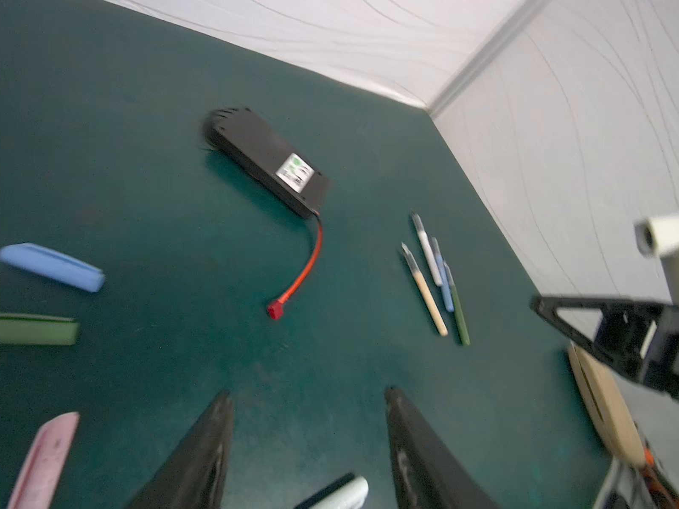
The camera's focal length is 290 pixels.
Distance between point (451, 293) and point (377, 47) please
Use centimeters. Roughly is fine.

roughly 46 centimeters

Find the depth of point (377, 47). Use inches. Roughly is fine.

roughly 22 inches

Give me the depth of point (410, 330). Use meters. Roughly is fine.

roughly 0.36 meters

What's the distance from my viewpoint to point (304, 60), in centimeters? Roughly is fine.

roughly 51 centimeters

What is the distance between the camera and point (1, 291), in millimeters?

roughly 163 millimeters

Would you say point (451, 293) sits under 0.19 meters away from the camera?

no

